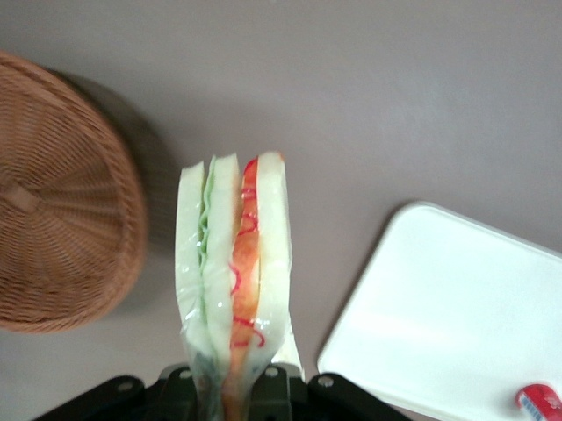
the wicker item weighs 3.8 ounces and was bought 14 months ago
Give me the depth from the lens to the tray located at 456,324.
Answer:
roughly 16.5in
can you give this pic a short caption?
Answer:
gripper holding a wrapped sandwich over a grey surface
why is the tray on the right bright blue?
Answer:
it's white, not blue
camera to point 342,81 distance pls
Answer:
roughly 13.3in
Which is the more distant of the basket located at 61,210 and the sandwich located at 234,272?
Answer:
the basket
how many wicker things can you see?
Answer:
just one
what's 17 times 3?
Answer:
51
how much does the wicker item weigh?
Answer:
it weighs 3.8 ounces.
